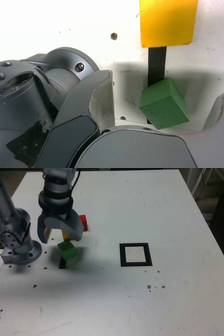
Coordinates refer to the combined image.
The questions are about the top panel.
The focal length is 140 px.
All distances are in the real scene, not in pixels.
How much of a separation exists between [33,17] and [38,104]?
0.132m

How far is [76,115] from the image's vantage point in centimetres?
7.4

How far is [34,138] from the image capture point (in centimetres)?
12.5

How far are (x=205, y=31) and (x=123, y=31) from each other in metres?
0.083

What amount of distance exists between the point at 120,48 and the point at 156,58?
45 mm

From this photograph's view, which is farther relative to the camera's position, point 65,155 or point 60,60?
point 60,60

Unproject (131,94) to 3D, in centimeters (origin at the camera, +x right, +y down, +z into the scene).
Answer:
(3.0, 1.5, 20.2)

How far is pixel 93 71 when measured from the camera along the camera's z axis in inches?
7.41

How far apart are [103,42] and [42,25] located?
0.303ft

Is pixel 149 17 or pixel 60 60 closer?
pixel 149 17

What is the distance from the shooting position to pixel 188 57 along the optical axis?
0.498ft

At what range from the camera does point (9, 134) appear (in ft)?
0.366

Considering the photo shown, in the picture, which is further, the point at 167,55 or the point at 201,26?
the point at 167,55

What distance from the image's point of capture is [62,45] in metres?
0.195

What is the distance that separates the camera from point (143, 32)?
0.115 meters

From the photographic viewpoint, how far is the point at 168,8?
0.101 m

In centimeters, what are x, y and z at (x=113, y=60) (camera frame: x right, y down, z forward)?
(0.4, -3.2, 18.2)
